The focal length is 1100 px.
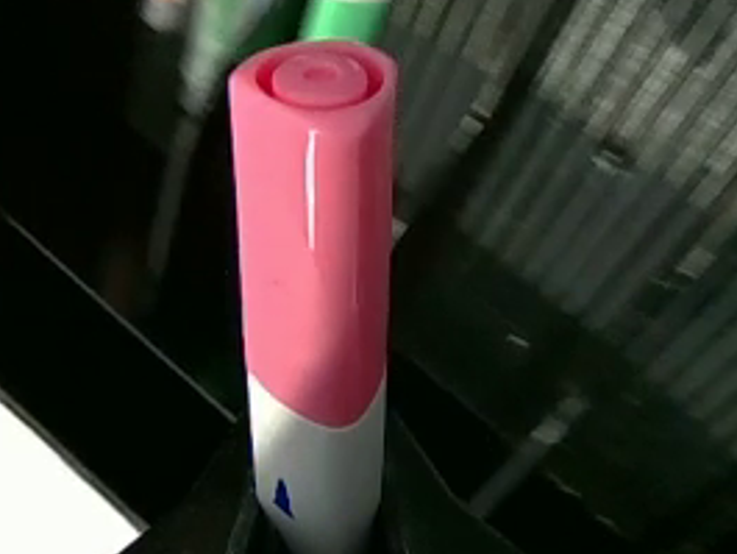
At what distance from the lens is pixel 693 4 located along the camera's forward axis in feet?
0.530

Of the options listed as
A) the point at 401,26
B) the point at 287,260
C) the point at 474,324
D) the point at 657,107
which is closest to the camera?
the point at 287,260

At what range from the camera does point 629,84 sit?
0.176m

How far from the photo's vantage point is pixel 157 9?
9.00 inches

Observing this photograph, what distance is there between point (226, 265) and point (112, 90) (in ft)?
0.162

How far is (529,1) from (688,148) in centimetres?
3.5

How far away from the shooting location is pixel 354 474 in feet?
0.353

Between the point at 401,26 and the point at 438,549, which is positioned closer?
the point at 438,549

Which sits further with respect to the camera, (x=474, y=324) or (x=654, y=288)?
(x=474, y=324)

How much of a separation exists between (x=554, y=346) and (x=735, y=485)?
0.043 m

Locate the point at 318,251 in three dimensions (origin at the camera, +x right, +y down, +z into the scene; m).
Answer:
(-0.004, -0.002, 0.091)

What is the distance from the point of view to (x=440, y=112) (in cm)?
20.3

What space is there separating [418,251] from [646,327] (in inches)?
2.00

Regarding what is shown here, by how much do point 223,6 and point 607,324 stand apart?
96 mm

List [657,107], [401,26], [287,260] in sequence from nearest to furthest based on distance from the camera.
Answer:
[287,260] < [657,107] < [401,26]

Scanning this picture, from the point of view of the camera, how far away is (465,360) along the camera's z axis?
9.46 inches

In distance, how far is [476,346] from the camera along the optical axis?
23.5 centimetres

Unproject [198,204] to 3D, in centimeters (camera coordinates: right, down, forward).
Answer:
(-4.0, -1.7, 25.8)

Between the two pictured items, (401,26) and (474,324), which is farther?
(474,324)

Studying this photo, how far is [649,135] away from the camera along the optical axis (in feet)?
0.587

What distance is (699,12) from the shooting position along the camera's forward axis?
0.162m

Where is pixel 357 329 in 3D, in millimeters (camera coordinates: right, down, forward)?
(-1, 5, 97)
